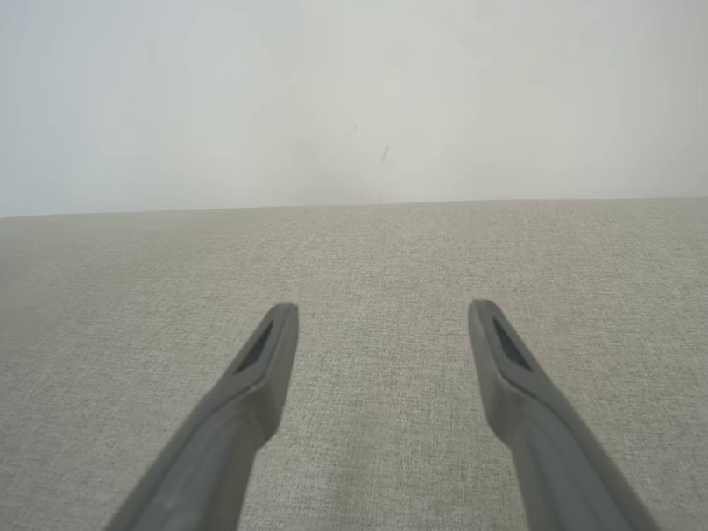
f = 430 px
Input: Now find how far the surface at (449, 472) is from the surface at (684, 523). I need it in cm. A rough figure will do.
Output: 8 cm
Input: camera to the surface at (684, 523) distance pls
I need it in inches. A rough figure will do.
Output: 5 in
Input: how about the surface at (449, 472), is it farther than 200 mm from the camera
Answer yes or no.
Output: no
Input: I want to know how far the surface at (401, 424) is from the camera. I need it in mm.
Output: 174 mm
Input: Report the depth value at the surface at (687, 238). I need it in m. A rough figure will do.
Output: 0.27 m
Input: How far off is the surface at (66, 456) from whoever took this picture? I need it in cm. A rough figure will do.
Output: 19 cm
